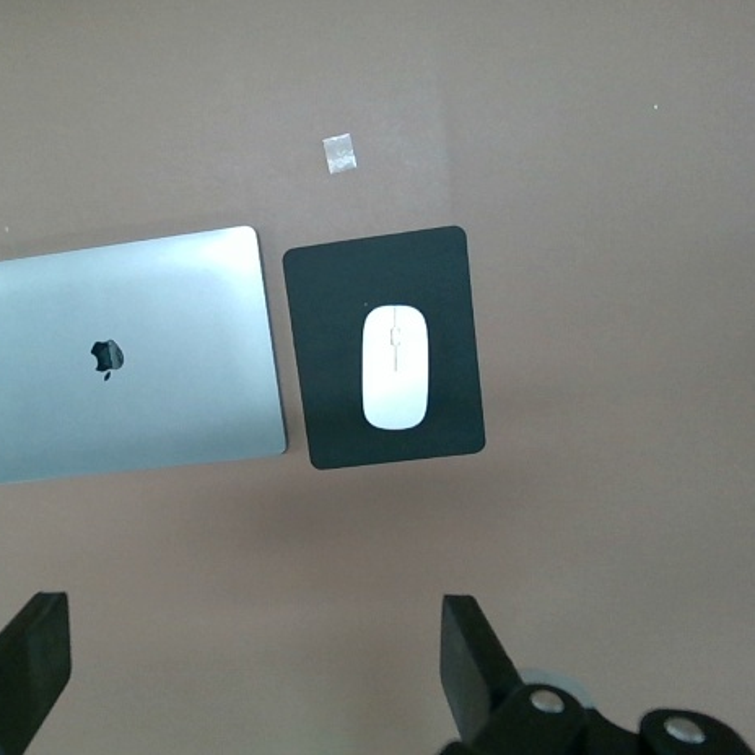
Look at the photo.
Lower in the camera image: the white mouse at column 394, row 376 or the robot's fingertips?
In the camera image, the robot's fingertips appear lower than the white mouse at column 394, row 376.
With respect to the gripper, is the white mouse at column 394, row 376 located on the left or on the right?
To line up with the white mouse at column 394, row 376, the gripper must shift right.
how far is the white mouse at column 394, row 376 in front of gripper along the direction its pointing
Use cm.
Along the tool axis, the white mouse at column 394, row 376 sits beyond the tool tip by 41.3 cm.
